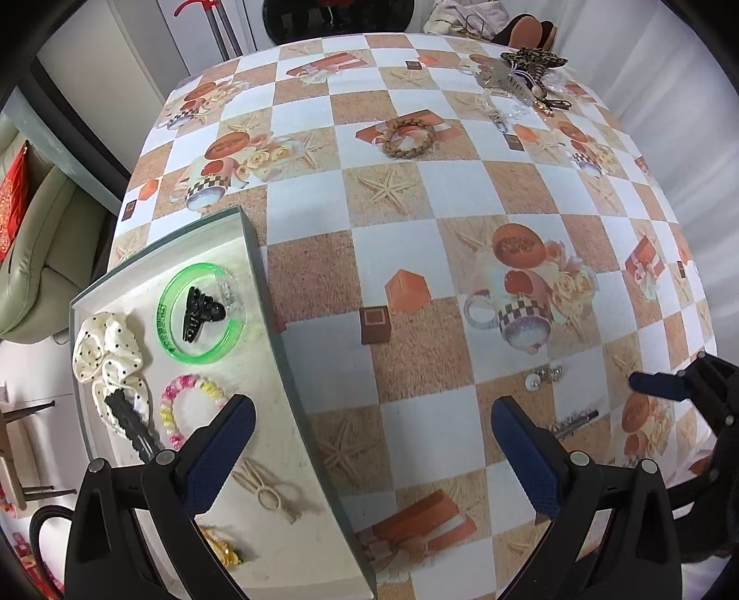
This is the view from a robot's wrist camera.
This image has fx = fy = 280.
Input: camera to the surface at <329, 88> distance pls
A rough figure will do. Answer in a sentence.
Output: From the viewpoint of this photo, the surface at <329, 88> is 254 millimeters away.
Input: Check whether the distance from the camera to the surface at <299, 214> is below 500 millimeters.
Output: yes
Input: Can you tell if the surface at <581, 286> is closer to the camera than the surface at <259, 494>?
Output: no
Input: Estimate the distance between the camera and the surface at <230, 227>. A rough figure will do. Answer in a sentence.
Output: Judging by eye, the surface at <230, 227> is 191 millimeters from the camera.
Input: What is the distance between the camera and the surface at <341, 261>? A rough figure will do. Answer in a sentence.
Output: Judging by eye, the surface at <341, 261> is 204 millimeters from the camera.
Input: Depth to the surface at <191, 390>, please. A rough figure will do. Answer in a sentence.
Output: The surface at <191, 390> is at a depth of 174 millimeters.
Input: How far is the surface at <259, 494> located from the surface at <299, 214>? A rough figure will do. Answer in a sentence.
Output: As the crow flies, the surface at <259, 494> to the surface at <299, 214> is 213 millimeters.
